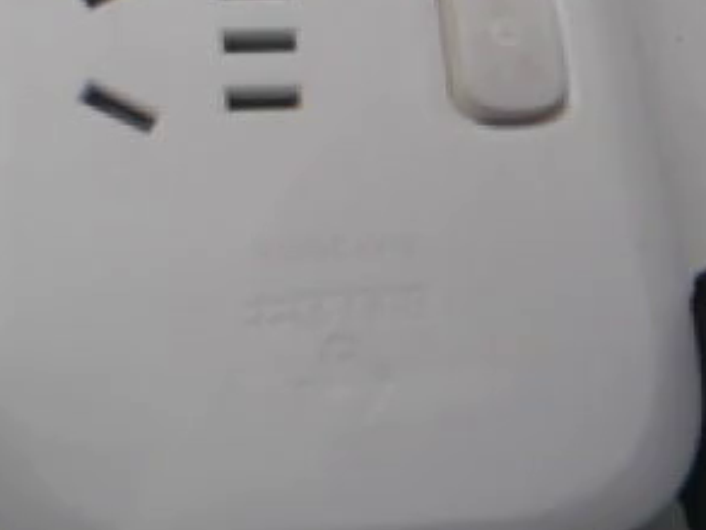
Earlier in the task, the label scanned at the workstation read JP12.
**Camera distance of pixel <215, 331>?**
about 4.5in

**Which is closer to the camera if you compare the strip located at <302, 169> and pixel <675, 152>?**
the strip located at <302, 169>

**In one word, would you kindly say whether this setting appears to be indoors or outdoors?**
Indoors

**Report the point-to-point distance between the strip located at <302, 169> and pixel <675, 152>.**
about 2.3in

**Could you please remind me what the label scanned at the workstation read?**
The label scanned at the workstation read JP12.

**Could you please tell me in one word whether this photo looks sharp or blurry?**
Blurry

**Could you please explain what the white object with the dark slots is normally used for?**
It is normally used to supply electricity to devices that are plugged into it.

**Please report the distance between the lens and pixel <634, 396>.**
about 4.7in

